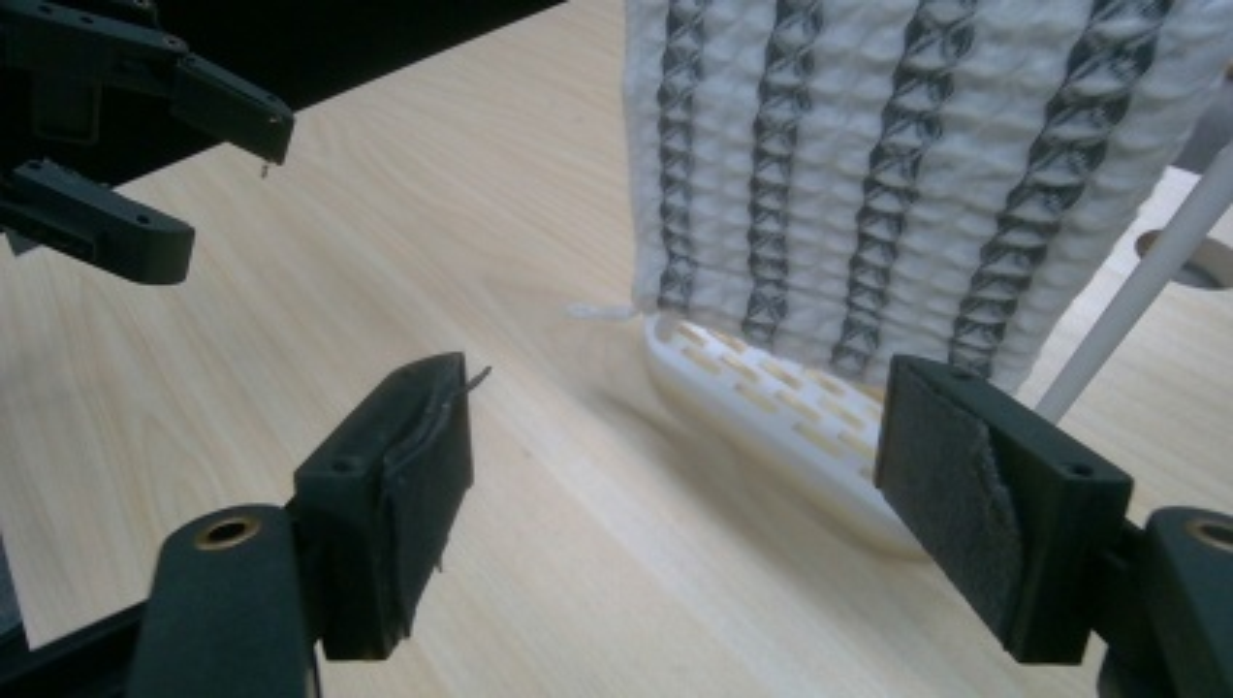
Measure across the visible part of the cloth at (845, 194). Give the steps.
Physical size ≈ 13.9 cm
Edge pixels: (635, 194), (1147, 194)
Size in pixels = 1147 − 635 = 512 px
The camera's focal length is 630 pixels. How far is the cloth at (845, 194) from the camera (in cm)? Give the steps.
Distance from the camera = focal length × physical size / size in pixels = 630 × 13.9 / 512 = 17.1 cm
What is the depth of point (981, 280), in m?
0.169
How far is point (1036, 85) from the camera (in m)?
0.132
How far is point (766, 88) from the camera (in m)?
0.172
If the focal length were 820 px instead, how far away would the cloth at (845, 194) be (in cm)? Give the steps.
Distance from the camera = focal length × physical size / size in pixels = 820 × 13.9 / 512 = 22.3 cm
